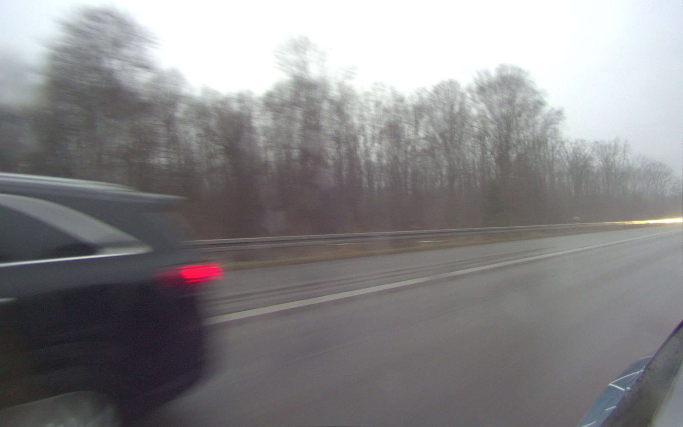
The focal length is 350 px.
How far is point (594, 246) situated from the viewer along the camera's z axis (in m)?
16.1

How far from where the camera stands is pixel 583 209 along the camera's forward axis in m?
62.2

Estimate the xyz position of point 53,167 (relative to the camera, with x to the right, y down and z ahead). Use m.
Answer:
(-1.76, -0.25, 2.20)

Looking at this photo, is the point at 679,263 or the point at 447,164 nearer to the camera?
the point at 679,263

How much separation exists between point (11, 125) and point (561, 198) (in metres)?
77.2

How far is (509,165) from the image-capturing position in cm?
5387

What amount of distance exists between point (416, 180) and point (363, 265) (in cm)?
4730

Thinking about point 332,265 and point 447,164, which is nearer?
point 332,265

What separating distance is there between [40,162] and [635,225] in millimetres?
53726

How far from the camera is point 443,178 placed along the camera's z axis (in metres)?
57.2

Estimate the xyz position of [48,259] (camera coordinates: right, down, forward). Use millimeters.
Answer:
(-1660, 276, 2031)

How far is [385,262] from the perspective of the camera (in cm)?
1054

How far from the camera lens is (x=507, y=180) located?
5394cm

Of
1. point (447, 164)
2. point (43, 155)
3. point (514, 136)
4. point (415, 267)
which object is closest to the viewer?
point (43, 155)

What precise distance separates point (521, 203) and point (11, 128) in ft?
185

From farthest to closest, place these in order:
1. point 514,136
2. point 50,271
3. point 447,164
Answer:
point 447,164, point 514,136, point 50,271

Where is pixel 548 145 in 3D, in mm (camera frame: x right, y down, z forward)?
(32222, -9449, 53768)

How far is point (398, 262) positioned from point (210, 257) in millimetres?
7594

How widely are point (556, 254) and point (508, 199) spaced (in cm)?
3622

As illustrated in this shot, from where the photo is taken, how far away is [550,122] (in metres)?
53.3

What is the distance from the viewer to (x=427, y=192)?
5507 cm

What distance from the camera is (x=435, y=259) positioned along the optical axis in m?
11.2

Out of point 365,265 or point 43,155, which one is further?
point 365,265
